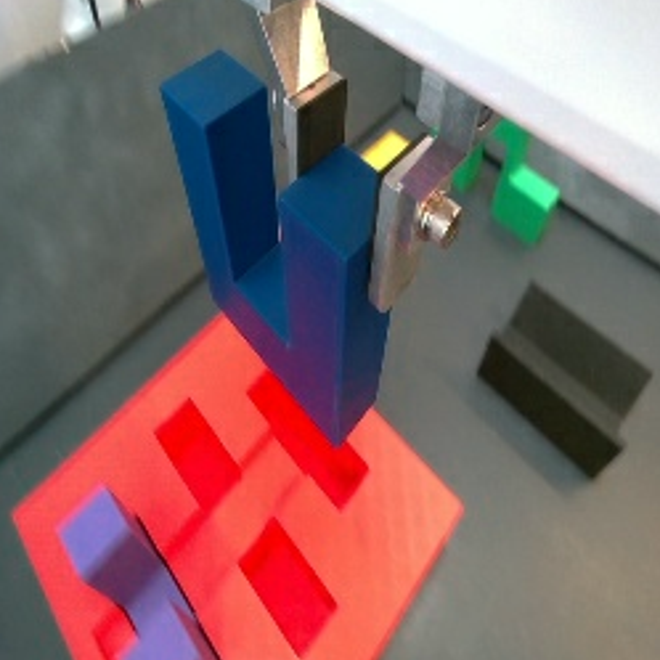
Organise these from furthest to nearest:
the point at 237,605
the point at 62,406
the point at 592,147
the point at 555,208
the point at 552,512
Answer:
the point at 555,208 → the point at 62,406 → the point at 552,512 → the point at 237,605 → the point at 592,147

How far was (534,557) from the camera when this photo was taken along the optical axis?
0.33 meters

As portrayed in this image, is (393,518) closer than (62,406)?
Yes

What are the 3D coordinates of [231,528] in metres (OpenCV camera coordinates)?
(-0.071, 0.108, 0.299)

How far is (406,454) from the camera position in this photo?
0.32 meters

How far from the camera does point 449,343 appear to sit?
0.43 metres

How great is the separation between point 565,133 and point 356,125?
1.759 feet

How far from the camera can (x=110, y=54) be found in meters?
0.40

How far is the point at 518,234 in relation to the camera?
19.49 inches

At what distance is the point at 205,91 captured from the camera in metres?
0.17

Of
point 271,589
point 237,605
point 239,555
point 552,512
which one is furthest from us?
point 552,512

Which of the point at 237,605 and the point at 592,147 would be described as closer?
the point at 592,147

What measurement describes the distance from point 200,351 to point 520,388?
284mm

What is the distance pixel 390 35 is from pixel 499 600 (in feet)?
1.09

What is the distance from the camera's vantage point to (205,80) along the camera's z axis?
0.17m

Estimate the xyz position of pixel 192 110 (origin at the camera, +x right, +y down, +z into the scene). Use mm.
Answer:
(-55, -66, 164)

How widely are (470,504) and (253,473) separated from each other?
18.3cm

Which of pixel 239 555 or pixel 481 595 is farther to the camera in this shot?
pixel 481 595

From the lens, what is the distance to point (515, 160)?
1.523 feet

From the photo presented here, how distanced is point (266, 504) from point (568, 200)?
0.45 metres

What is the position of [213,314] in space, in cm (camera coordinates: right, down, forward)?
(-12.5, -1.3, 44.3)

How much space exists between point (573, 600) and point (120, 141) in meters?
0.51

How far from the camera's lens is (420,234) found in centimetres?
12.4
